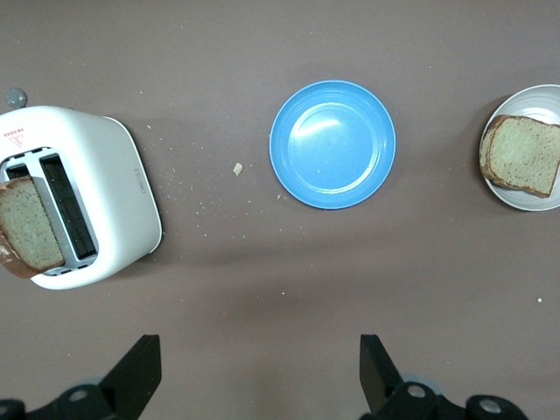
Which way the blue plate at column 333, row 142 moves to reach the toaster at column 80, row 157, left or right in the image: left.
best vertical move in the frame to get closer to the toaster at column 80, row 157: up
